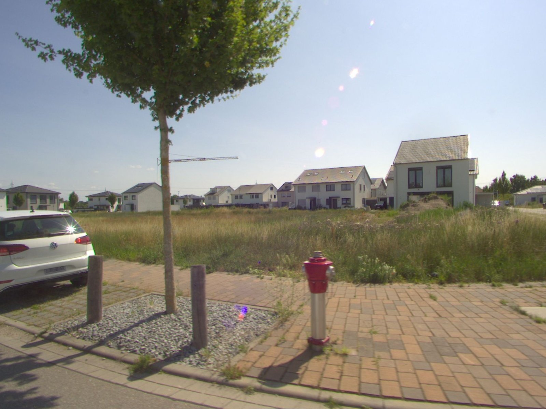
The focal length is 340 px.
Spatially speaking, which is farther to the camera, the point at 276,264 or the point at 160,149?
the point at 276,264

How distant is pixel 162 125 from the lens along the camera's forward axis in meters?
4.44

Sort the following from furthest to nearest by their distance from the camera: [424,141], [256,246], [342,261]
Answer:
[424,141] → [256,246] → [342,261]

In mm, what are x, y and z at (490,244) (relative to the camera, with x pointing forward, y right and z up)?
(6990, 4601, -826)

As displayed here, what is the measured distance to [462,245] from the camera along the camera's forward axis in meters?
7.53

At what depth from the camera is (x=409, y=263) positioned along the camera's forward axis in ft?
21.5

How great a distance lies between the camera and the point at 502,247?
687cm

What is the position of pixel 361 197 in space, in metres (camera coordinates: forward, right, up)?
(72.04, 19.07, 1.39)

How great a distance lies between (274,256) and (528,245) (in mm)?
5535

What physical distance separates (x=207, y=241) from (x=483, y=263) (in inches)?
271

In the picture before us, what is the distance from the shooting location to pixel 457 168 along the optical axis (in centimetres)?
3726

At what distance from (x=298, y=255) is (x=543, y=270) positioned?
5.03m

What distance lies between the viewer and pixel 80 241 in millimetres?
6001

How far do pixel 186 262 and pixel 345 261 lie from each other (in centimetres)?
382

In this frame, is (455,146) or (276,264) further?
(455,146)

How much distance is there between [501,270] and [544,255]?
58.5 inches

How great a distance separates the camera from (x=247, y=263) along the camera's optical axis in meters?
7.59

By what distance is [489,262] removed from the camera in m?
6.62

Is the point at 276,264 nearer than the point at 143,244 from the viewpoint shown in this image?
Yes

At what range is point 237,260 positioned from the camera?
7846 millimetres

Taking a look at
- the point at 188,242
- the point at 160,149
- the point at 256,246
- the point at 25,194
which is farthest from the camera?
the point at 25,194

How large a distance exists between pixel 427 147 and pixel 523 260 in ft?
129

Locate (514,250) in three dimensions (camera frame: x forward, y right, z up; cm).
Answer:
(680, 498, -91)
